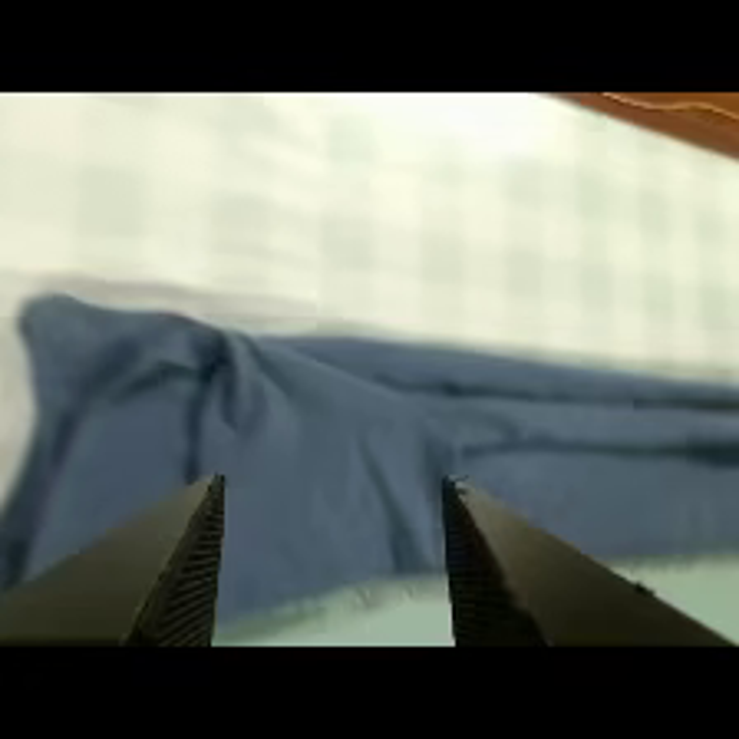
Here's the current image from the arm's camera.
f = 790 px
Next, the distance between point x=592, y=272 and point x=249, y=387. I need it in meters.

0.316 m

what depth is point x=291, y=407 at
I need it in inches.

18.8 in

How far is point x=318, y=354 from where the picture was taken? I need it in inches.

19.4 in

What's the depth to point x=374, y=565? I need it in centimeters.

49.0 cm

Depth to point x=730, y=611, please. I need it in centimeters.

65.4 cm

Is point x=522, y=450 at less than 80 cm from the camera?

yes

